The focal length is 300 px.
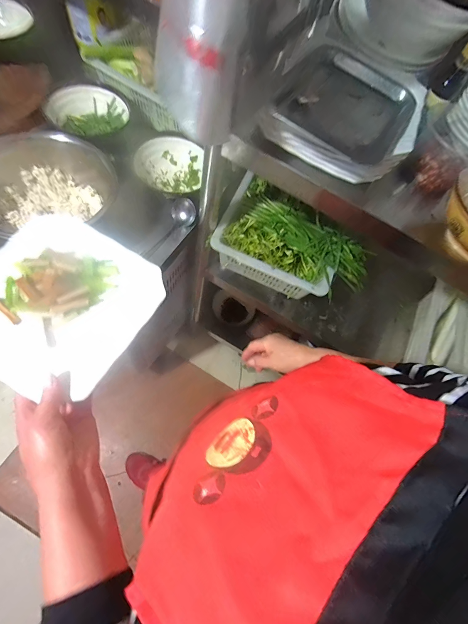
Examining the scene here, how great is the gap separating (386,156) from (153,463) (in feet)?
4.00

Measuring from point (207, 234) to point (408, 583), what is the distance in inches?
27.22

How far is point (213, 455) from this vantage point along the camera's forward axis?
0.842ft

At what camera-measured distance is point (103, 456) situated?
118.5 cm

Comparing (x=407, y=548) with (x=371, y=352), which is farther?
(x=371, y=352)

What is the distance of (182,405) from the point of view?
1.39m

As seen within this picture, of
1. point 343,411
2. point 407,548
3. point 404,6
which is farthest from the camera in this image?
point 404,6

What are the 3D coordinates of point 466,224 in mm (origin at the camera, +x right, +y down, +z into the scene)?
(332, -124, 423)

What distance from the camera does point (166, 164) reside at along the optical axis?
0.76 m

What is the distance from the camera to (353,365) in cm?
26.5

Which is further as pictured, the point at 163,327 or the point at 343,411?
the point at 163,327

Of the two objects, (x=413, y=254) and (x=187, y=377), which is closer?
(x=413, y=254)

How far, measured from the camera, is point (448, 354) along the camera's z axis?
747 mm

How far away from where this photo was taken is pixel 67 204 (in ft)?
2.13

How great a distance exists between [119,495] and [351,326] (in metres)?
1.06

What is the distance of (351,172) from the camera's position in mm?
462

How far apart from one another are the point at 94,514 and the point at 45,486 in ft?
0.19

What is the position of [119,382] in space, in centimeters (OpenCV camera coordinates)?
(-49.1, 30.3, 127.7)

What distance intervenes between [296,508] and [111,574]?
21.6 cm

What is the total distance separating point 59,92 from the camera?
0.71 m

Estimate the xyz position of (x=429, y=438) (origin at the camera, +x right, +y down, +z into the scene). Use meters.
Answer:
(0.127, 0.082, 0.194)

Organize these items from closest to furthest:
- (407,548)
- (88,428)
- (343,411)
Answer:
(407,548)
(343,411)
(88,428)
